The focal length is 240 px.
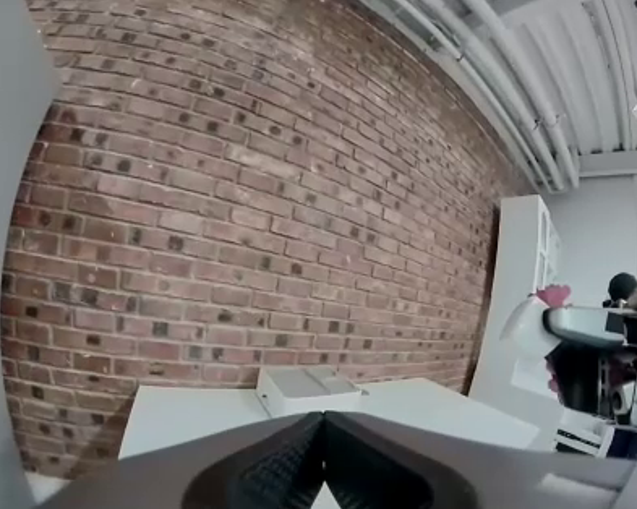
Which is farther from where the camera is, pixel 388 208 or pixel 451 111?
pixel 451 111

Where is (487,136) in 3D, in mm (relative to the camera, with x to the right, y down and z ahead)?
(1217, -907, 1542)

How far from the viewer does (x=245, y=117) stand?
713mm

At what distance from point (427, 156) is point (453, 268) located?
1.962 ft

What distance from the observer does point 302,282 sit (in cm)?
78.8

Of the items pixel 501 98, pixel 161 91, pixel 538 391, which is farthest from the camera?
pixel 501 98

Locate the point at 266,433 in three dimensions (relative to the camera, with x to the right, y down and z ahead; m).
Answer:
(-0.021, 0.068, 0.077)

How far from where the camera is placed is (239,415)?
52.0cm

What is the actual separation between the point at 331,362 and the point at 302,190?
2.010 feet

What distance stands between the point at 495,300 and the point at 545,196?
6.619ft

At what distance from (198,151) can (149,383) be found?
2.176ft

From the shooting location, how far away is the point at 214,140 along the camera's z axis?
2.192ft

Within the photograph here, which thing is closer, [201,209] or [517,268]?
[201,209]

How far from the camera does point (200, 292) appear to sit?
635 millimetres

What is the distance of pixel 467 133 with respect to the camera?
1380mm

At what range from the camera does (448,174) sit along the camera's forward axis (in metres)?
1.223

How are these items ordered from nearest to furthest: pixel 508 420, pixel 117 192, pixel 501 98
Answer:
pixel 117 192, pixel 508 420, pixel 501 98

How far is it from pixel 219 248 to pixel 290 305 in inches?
11.02

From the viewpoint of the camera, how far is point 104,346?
0.497 m

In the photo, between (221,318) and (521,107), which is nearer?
(221,318)

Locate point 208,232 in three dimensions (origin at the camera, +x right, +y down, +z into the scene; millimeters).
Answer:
(-305, -66, 655)

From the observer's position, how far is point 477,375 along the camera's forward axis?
1.263 metres

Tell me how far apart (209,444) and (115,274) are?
67.1cm
